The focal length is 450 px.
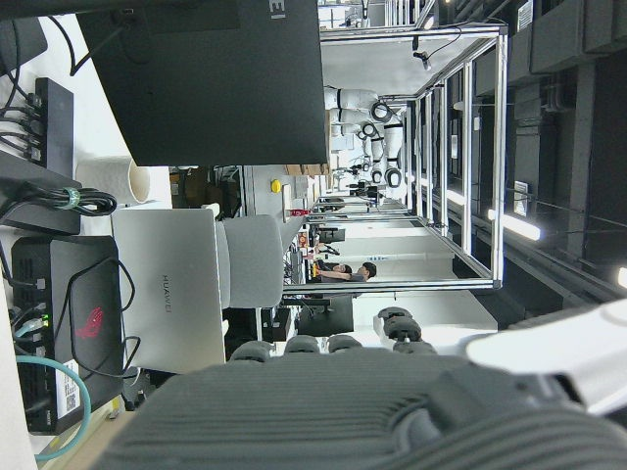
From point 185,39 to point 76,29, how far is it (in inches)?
9.30

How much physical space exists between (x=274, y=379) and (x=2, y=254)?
628mm

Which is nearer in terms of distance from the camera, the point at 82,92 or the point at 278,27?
the point at 278,27

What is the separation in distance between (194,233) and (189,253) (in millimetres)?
39

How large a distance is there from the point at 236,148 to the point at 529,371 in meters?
0.69

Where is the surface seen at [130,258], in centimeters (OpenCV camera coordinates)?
(-33.4, 3.7, 82.6)

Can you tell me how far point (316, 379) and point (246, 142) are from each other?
2.169ft

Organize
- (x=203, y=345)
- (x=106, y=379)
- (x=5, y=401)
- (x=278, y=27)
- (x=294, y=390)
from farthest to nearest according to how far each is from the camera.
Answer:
(x=203, y=345), (x=106, y=379), (x=278, y=27), (x=5, y=401), (x=294, y=390)

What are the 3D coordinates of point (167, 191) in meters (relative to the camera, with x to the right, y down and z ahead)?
(-0.334, -0.106, 1.027)

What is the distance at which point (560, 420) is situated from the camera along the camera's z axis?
70 mm

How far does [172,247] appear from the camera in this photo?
2.639 ft

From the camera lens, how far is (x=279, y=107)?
678mm

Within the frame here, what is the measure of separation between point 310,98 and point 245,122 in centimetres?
10.8

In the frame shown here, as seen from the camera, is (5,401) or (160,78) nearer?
(5,401)

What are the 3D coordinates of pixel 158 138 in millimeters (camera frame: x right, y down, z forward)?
(-251, -160, 729)

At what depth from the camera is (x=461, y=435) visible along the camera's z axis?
0.07 metres

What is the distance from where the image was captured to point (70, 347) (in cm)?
65.9

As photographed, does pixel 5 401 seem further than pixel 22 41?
No

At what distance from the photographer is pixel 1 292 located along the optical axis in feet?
1.85

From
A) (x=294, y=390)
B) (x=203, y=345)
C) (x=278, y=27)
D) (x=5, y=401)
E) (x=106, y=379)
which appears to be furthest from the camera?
(x=203, y=345)

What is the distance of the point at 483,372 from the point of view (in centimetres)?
8.6

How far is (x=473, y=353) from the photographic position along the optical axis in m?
0.10

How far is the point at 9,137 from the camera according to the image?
24.55 inches
